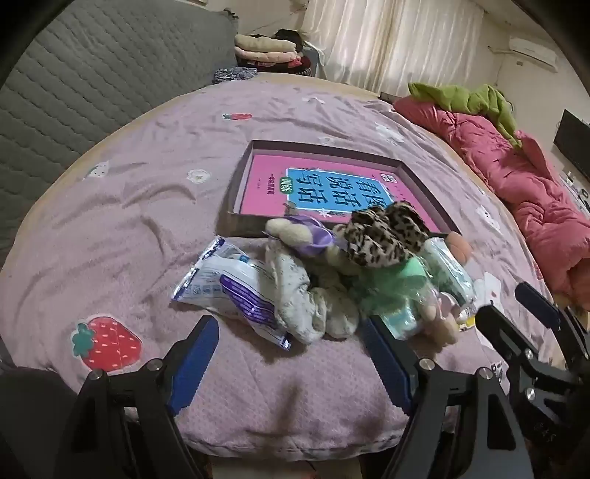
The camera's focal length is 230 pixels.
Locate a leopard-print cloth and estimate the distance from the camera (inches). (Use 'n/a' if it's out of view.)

(384, 236), 6 inches

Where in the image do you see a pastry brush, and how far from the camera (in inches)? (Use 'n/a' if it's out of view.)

n/a

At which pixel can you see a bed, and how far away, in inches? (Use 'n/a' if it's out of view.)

(111, 221), 8 inches

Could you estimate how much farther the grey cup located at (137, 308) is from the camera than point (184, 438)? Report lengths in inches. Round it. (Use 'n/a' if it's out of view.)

n/a

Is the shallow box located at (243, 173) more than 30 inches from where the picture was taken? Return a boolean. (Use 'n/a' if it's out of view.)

False

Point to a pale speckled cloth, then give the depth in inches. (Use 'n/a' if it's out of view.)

(291, 295), 6 inches

